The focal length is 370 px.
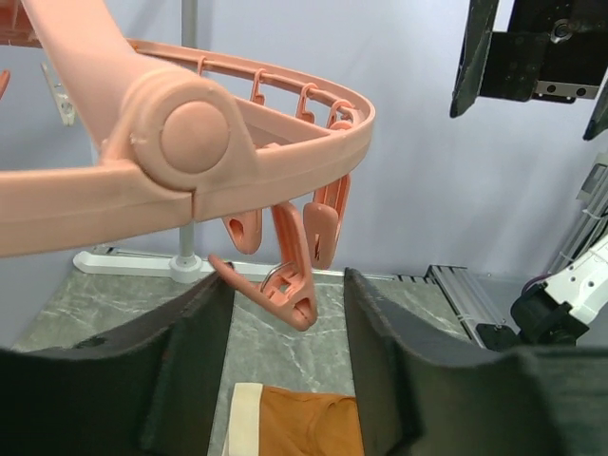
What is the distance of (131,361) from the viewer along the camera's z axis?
0.203ft

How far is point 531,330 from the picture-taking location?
535 mm

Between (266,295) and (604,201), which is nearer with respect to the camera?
(266,295)

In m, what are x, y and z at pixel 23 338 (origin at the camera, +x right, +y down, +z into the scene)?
(-0.387, 0.150, 0.510)

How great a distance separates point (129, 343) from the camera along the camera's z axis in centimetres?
7.3

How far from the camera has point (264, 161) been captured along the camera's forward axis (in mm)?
102

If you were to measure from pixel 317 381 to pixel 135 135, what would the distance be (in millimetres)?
510

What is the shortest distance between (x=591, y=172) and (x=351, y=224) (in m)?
0.49

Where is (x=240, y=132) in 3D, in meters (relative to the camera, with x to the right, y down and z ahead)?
(-0.015, -0.024, 0.092)

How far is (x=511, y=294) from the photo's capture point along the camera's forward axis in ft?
2.62

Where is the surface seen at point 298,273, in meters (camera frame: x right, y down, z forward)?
(-0.001, 0.016, 0.138)

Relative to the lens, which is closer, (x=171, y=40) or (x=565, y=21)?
(x=565, y=21)

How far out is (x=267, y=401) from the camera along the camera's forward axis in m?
0.47

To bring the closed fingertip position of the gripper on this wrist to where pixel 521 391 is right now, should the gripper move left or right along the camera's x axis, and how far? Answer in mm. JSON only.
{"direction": "right", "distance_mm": 25}

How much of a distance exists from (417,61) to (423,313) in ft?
1.49

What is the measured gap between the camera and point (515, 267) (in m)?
0.87

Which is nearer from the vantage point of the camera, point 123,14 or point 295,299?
point 295,299

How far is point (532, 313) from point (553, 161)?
0.37 metres

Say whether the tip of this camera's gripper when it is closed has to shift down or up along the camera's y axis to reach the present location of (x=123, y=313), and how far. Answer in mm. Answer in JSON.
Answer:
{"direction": "down", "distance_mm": 113}

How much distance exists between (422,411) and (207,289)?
0.253 feet

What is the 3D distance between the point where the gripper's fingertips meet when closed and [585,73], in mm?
288

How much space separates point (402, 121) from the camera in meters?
0.68

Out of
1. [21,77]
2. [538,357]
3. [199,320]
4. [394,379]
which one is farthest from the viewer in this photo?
[21,77]

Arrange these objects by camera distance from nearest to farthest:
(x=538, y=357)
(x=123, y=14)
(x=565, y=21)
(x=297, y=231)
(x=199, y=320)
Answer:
(x=538, y=357) → (x=199, y=320) → (x=297, y=231) → (x=565, y=21) → (x=123, y=14)

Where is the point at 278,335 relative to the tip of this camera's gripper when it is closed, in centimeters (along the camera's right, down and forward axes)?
(-3.2, 15.0, 44.3)

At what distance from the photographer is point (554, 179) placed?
29.88 inches

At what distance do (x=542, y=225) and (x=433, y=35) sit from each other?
486 mm
